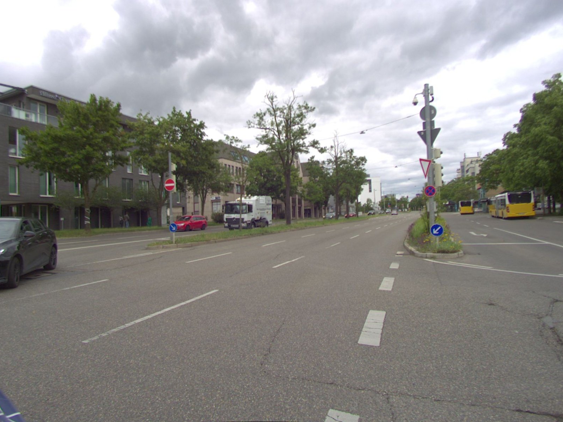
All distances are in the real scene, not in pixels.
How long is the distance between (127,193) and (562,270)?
125ft

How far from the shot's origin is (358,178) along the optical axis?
50.6m

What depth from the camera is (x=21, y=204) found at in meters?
34.0

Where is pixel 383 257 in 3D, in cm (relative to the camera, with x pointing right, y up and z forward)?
(344, -154, 1211)

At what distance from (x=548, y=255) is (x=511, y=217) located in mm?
33163

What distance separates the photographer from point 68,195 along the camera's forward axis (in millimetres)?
32795

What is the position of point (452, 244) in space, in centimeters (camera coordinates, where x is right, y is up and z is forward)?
(689, -133, 1458)

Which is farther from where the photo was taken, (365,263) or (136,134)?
(136,134)

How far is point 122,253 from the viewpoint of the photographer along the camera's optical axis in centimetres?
1352

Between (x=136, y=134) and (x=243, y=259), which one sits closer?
(x=243, y=259)

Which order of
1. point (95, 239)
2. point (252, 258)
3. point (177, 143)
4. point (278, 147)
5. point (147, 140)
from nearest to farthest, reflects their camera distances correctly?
point (252, 258) < point (95, 239) < point (278, 147) < point (147, 140) < point (177, 143)

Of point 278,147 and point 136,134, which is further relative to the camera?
point 136,134

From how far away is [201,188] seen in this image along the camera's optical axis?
131 ft

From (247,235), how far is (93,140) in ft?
40.2

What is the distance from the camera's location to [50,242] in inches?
379

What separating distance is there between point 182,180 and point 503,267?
127 ft

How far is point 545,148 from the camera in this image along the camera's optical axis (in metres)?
38.2

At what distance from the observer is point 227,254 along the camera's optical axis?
12881 millimetres

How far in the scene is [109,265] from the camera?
999cm

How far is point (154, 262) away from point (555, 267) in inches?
425

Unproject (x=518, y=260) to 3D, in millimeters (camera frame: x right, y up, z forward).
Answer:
(6661, -1365, 10262)

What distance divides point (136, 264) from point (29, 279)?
112 inches

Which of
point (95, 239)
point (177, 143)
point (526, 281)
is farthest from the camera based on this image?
point (177, 143)
